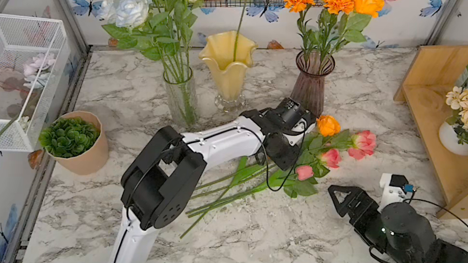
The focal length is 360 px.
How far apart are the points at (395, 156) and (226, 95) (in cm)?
48.9
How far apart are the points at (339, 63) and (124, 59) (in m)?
0.713
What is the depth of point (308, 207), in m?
0.894
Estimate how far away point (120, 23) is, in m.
0.761
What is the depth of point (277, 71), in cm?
118.1
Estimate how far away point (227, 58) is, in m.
0.992
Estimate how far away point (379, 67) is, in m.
1.185
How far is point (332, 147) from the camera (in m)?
0.953
